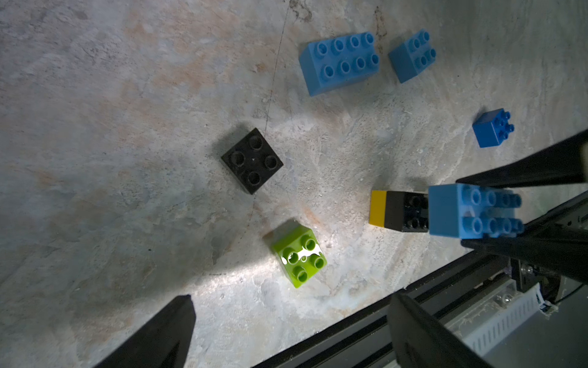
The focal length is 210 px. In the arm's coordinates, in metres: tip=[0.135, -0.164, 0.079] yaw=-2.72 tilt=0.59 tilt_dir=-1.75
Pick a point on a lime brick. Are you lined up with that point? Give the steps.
Lime brick: pixel (299, 252)
Where the gripper would land: (257, 255)
Gap right in the image ≈ 0.027 m
Gap up in the image ≈ 0.004 m
Image right, in the arm's axes = (cos(yaw), sin(yaw)) = (cos(-2.72), sin(-2.72)) = (-0.912, -0.409)
Image up, in the arm's axes = (-sin(yaw), cos(yaw)) = (0.409, -0.912)
Move = gap right × image right + gap up × image up = 0.027 × (-0.912, -0.409) + 0.004 × (0.409, -0.912) = (-0.023, -0.015) m
New position = tip + move = (0.135, -0.164) + (-0.023, -0.015) = (0.112, -0.179) m
Length of the move = √((-0.023)² + (-0.015)²) = 0.027 m
Lined up (within 0.02 m)? 0.027 ≥ 0.02, so no
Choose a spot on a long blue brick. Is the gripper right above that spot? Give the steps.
Long blue brick: pixel (337, 62)
Where the gripper would land: (257, 255)
Gap right in the image ≈ 0.061 m
Gap up in the image ≈ 0.146 m
Image right, in the arm's axes = (cos(yaw), sin(yaw)) = (cos(-2.72), sin(-2.72)) = (-0.912, -0.409)
Image up, in the arm's axes = (-sin(yaw), cos(yaw)) = (0.409, -0.912)
Move = gap right × image right + gap up × image up = 0.061 × (-0.912, -0.409) + 0.146 × (0.409, -0.912) = (0.004, -0.158) m
New position = tip + move = (0.135, -0.164) + (0.004, -0.158) = (0.139, -0.322) m
Length of the move = √(0.004² + (-0.158)²) = 0.158 m
Lined up (within 0.02 m)? 0.158 ≥ 0.02, so no
